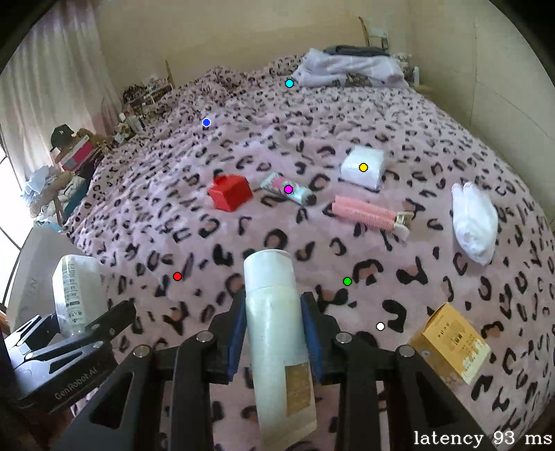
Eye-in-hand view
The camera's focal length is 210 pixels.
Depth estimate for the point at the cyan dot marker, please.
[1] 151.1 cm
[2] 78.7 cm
2
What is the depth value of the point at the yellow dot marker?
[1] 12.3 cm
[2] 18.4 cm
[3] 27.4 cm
3
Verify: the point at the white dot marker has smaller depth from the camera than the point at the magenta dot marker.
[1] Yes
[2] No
1
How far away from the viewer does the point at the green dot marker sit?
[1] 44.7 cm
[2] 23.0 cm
2
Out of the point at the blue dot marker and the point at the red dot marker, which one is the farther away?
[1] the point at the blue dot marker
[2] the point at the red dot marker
1
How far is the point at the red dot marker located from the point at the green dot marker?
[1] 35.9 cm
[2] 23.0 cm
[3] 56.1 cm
2
